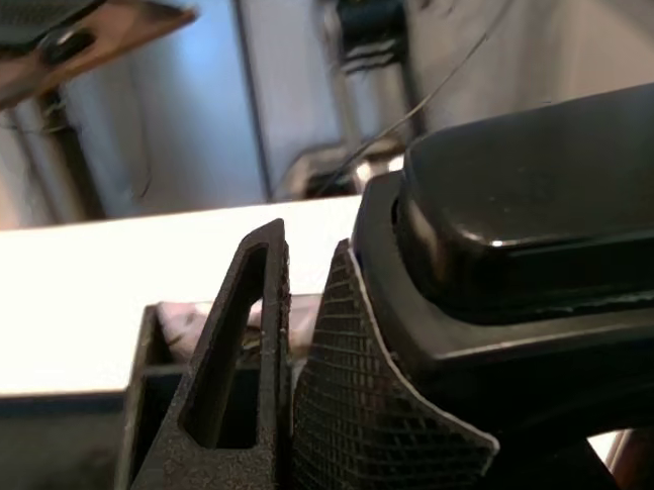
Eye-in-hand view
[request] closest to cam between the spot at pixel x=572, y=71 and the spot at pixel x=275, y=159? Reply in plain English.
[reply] Of the two, the spot at pixel x=572, y=71 and the spot at pixel x=275, y=159, the one nearest the camera is the spot at pixel x=572, y=71.
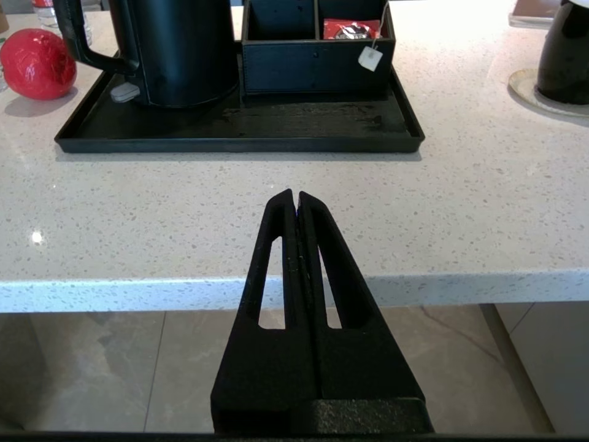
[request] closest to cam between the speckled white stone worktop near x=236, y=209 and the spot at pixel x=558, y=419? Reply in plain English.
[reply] Of the two, the speckled white stone worktop near x=236, y=209 and the spot at pixel x=558, y=419, the one nearest the camera is the speckled white stone worktop near x=236, y=209.
